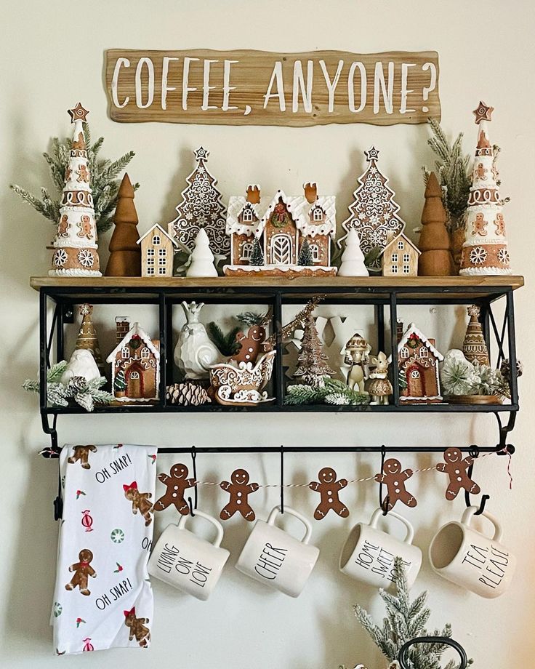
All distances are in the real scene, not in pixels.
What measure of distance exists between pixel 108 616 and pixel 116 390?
0.45m

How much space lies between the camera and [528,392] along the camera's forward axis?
5.34ft

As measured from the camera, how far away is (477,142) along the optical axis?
1.63 meters

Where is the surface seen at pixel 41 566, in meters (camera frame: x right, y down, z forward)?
(-0.48, 0.49, 1.58)

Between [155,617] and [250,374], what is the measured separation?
0.57 m

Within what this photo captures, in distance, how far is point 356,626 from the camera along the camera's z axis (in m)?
1.59

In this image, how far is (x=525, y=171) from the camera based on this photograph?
65.1 inches

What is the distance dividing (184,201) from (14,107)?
44 centimetres

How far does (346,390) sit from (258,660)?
2.02 ft

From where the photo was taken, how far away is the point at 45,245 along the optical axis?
1628mm

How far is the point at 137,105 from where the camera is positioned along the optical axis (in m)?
1.65

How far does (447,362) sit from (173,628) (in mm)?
799

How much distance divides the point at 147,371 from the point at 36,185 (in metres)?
0.49

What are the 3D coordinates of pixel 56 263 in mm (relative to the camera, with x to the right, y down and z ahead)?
(-415, -139, 1472)

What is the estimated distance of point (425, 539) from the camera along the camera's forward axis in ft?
5.27

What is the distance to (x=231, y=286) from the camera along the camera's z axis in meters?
1.46

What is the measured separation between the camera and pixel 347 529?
5.26 feet

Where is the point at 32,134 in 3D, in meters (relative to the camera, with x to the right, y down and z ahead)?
(-0.51, -0.44, 1.64)
